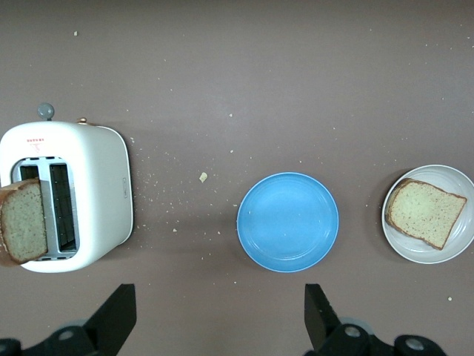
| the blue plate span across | 19.7 centimeters. |
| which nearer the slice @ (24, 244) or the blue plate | The slice. |
